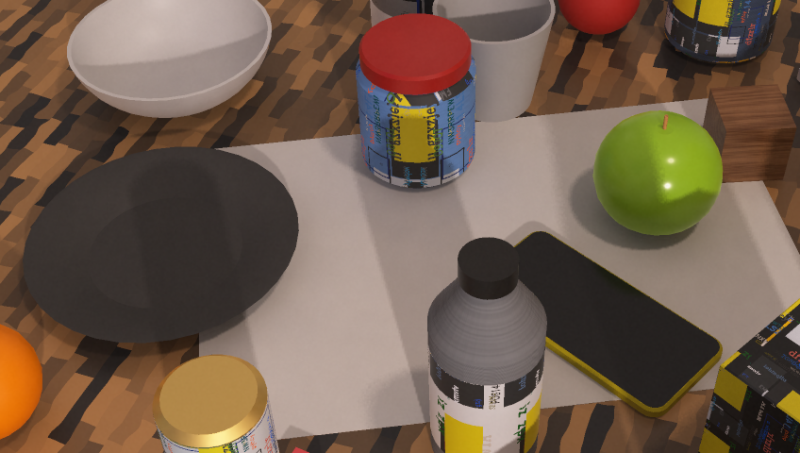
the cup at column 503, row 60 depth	81.8 centimeters.
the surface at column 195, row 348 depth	72.6 centimeters.
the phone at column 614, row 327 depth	71.5 centimeters.
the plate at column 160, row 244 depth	78.6 centimeters.
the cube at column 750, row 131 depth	78.2 centimeters.
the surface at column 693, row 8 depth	88.2 centimeters.
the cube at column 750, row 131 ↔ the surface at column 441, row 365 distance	31.6 centimeters.
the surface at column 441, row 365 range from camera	59.4 centimeters.
